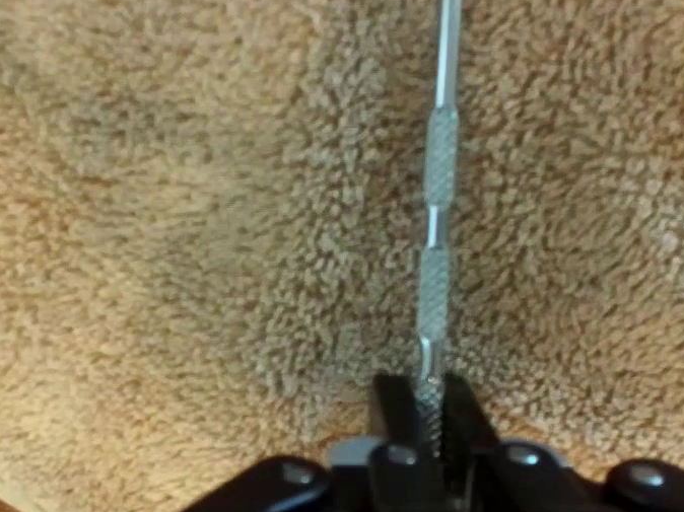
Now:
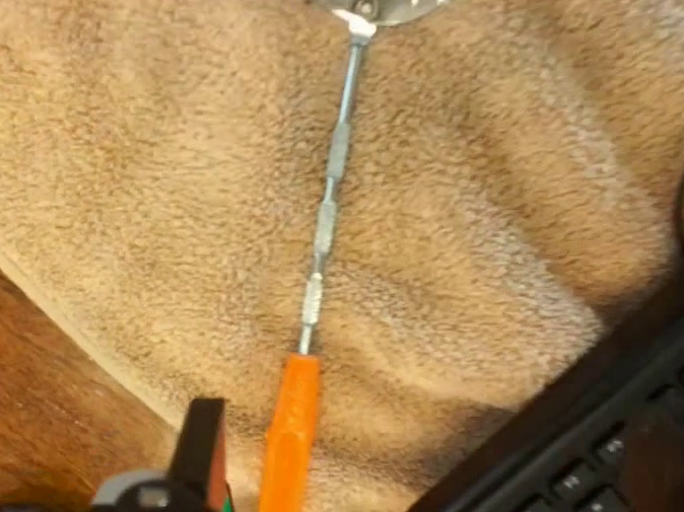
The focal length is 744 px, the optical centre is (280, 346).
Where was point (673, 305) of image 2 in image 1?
out of view
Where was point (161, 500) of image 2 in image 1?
on the gripper
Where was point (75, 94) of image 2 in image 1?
out of view
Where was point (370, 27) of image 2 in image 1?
out of view
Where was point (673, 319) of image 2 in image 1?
out of view
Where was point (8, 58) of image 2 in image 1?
out of view
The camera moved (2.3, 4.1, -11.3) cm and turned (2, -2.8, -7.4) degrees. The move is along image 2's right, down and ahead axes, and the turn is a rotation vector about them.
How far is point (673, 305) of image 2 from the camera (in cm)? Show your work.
Same point in image 1: out of view, so can't triangulate
Estimated depth ≈ 25.7 cm
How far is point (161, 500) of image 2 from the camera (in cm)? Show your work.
Same point in image 1: it moves with the camera, so can't triangulate
Estimated depth ≈ 11.4 cm
